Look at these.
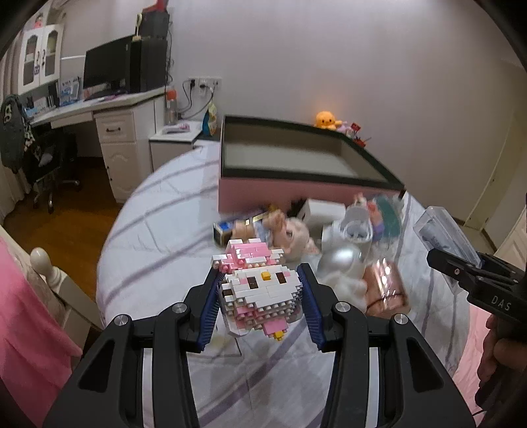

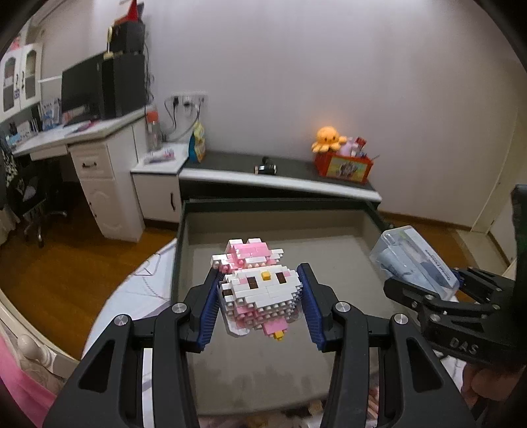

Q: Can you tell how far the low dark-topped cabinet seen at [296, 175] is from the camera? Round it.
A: Roughly 113 cm.
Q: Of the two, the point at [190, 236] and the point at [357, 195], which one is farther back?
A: The point at [357, 195].
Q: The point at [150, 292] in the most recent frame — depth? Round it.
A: Roughly 20 cm.
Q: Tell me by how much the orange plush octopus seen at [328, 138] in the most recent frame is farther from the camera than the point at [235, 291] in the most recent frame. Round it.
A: Roughly 97 cm.
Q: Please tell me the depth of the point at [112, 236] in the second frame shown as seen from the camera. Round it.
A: Roughly 108 cm.
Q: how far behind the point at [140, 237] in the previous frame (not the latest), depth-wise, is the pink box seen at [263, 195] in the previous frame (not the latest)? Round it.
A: Roughly 5 cm.
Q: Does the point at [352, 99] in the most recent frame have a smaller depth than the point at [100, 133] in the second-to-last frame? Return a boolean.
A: False
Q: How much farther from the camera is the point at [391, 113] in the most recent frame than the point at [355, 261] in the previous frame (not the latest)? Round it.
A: 89 cm.
